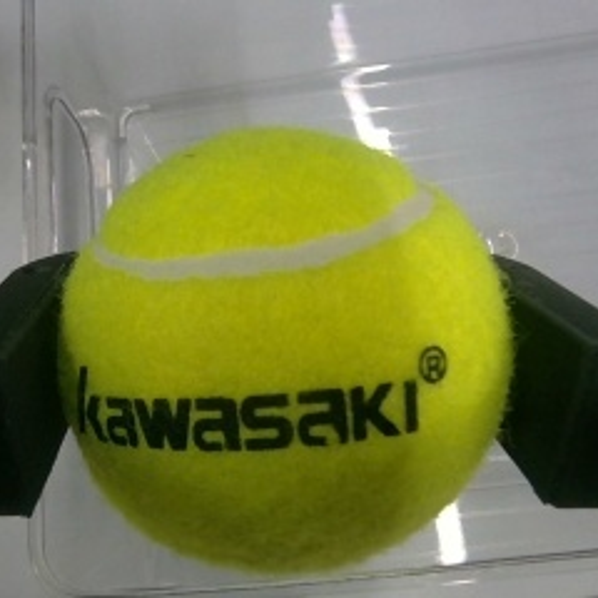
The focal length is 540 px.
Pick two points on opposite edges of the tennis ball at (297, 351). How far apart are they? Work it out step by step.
Real size ≈ 6.4 cm
Endpoints: (61, 351), (509, 351)
Size in pixels = 509 − 61 = 448 px
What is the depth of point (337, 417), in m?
0.06
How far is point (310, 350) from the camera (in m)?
0.06
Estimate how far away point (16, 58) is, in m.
0.23
